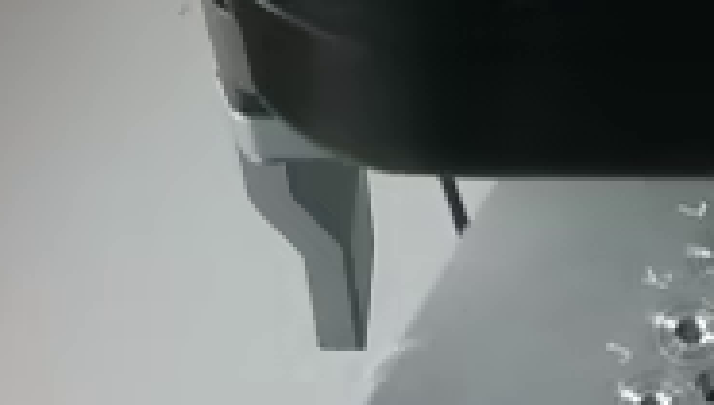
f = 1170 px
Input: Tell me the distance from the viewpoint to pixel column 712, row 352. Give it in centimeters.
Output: Pixel column 712, row 352 sits about 24.4 cm away.
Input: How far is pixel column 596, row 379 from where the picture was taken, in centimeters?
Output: The depth is 25.1 cm.
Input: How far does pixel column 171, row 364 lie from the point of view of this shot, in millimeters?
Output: Depth: 1169 mm.
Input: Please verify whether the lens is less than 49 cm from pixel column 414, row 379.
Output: yes
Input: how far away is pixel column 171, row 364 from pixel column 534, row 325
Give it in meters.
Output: Looks like 0.941 m.
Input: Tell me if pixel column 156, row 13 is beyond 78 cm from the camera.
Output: yes
